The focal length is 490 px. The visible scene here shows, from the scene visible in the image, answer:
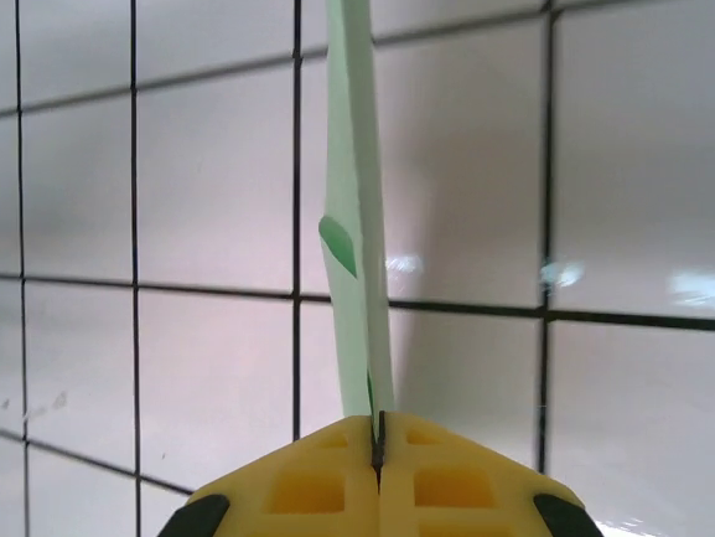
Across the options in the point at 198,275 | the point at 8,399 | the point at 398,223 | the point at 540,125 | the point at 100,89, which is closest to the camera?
the point at 540,125

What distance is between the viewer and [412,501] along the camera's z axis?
0.062 metres

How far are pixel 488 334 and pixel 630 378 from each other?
1.81 inches

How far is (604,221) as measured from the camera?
0.153 meters

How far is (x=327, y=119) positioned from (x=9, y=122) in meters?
0.226

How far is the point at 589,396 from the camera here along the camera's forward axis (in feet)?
0.518

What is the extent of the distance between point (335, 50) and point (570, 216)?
11.1 cm

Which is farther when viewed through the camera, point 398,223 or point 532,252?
point 398,223

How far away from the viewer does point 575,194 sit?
6.17 inches

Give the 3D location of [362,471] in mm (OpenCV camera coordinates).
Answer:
(1, 29, 69)

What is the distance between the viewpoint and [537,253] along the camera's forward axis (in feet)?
0.535

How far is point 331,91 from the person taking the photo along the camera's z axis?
0.196m

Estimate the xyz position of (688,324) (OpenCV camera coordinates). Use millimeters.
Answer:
(100, 17, 144)

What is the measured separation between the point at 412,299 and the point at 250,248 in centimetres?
7.8

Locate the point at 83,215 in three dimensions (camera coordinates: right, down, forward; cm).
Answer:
(-15.1, -2.9, 27.0)

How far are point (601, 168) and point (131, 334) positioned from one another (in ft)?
0.755

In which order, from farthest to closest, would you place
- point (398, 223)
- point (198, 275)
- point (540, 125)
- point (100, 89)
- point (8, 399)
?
point (8, 399)
point (100, 89)
point (198, 275)
point (398, 223)
point (540, 125)

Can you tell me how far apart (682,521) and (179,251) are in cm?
22.4

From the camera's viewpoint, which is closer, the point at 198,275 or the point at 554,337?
the point at 554,337

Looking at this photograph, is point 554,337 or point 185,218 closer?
point 554,337

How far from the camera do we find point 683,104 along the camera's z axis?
0.142 metres

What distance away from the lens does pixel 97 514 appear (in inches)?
10.85

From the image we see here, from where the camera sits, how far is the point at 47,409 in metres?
0.293
